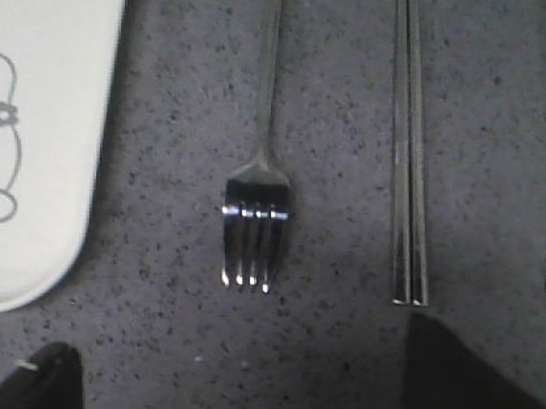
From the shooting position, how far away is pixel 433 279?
9.93 inches

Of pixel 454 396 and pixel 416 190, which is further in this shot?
pixel 416 190

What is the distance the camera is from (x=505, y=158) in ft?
0.89

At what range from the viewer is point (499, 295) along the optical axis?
253 mm

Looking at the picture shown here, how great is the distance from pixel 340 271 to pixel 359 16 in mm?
113

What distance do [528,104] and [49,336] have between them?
0.21 metres

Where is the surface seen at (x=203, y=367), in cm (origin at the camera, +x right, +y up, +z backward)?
(-2.5, -5.9, -23.2)

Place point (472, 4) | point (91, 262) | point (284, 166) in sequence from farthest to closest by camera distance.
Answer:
point (472, 4) → point (284, 166) → point (91, 262)

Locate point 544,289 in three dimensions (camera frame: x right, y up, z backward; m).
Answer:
(0.103, -0.033, -0.256)

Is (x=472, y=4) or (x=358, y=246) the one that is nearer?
(x=358, y=246)

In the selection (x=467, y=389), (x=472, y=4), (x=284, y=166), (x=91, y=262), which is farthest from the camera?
(x=472, y=4)

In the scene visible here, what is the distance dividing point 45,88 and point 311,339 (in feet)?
0.47

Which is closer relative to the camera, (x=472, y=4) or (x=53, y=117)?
(x=53, y=117)

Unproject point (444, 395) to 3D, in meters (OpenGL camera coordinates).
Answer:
(0.026, -0.029, -0.100)

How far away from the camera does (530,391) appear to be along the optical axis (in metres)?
0.24

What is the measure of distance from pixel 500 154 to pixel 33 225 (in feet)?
0.61

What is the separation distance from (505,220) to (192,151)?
12.7 centimetres

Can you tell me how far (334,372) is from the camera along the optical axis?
0.779 ft

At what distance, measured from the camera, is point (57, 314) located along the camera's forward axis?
0.759ft

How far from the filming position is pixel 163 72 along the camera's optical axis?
0.869 ft

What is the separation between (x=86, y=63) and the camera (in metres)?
0.26

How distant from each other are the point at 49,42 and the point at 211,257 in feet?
0.36

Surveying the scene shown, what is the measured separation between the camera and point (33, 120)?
0.25m
